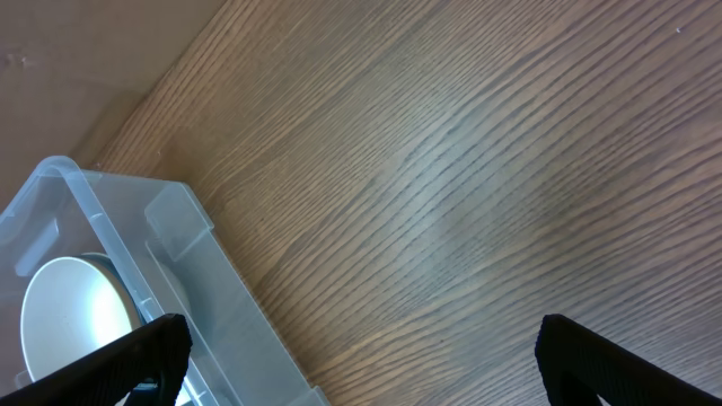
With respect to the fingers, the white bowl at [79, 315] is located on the left.
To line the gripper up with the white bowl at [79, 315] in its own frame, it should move 29.8 centimeters left and 19.9 centimeters down.
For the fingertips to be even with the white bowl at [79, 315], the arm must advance 22.7 centimeters.
